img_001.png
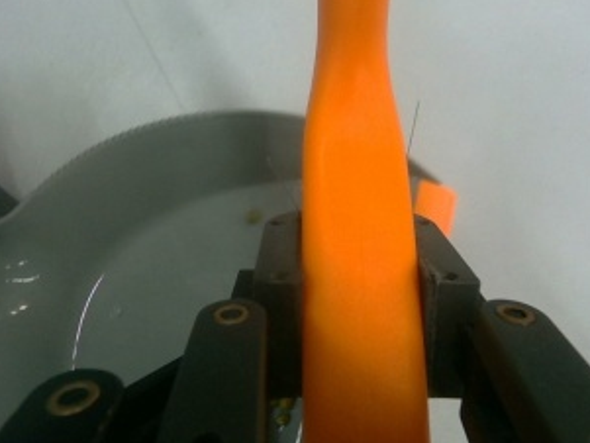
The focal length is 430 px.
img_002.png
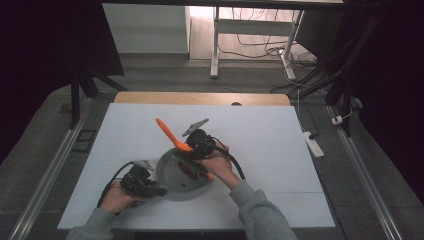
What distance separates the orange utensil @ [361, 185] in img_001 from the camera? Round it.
Roughly 0.09 m

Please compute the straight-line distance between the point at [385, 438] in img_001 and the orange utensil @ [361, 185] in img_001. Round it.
Roughly 0.05 m

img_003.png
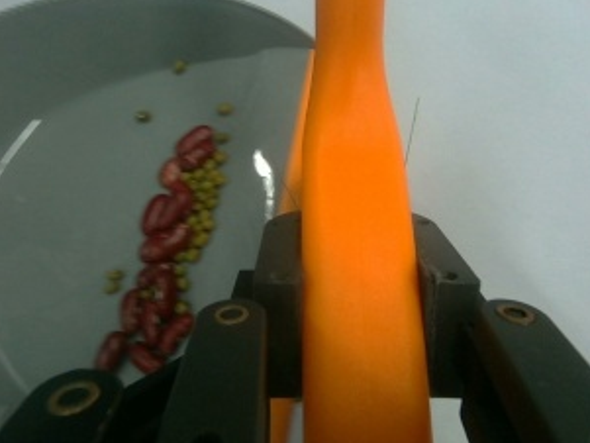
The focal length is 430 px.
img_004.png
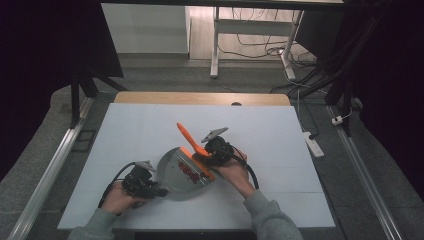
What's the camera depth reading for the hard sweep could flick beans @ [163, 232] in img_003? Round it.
Roughly 0.16 m

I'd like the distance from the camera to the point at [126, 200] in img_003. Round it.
Roughly 0.17 m

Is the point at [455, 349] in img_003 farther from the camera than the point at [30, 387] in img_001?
No

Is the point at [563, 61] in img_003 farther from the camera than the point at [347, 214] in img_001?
Yes

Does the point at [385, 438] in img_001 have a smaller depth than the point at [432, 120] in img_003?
Yes

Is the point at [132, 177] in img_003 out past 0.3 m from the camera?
No

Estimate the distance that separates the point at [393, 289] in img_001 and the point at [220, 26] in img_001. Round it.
Roughly 0.20 m

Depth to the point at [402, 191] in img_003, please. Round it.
Roughly 0.09 m

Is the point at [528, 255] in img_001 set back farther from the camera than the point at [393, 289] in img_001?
Yes

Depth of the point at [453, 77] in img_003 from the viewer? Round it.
Roughly 0.18 m

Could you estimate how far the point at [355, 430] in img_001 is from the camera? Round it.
Roughly 0.07 m

